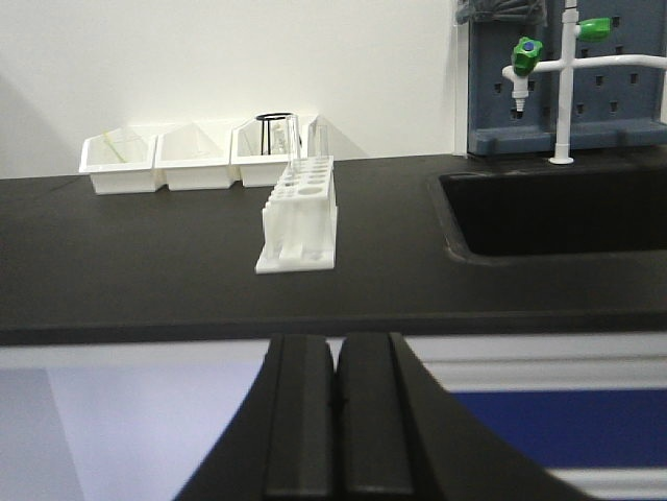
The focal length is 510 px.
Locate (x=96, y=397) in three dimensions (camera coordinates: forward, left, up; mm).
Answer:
(906, 412, -283)

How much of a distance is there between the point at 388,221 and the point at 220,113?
62.0cm

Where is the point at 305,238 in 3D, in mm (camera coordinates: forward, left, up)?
(642, 34, -5)

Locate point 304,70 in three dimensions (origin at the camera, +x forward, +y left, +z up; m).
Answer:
(1.169, 0.064, 0.370)

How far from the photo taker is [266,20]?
1.143m

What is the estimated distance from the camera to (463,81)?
1130 millimetres

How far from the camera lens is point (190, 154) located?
3.857ft

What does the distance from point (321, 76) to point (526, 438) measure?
2.838 ft

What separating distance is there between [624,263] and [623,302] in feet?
0.312

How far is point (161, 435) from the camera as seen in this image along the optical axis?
34.38 inches

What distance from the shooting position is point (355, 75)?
1.161 meters

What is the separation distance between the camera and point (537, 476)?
0.232 feet

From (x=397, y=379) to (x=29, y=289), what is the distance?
0.685m

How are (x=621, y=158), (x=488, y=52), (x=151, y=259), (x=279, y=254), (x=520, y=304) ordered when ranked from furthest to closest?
1. (x=488, y=52)
2. (x=621, y=158)
3. (x=151, y=259)
4. (x=279, y=254)
5. (x=520, y=304)

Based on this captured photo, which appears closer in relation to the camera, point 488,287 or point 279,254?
point 488,287

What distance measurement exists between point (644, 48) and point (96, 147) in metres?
1.150

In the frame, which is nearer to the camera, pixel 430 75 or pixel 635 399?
pixel 635 399

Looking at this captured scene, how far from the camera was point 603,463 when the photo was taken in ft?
1.901

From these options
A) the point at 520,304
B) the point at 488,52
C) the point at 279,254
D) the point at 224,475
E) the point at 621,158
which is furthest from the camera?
the point at 488,52

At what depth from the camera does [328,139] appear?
3.981ft

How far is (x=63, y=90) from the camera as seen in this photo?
1.242 metres

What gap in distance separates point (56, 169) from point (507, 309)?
47.25 inches

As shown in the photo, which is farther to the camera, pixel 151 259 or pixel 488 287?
pixel 151 259
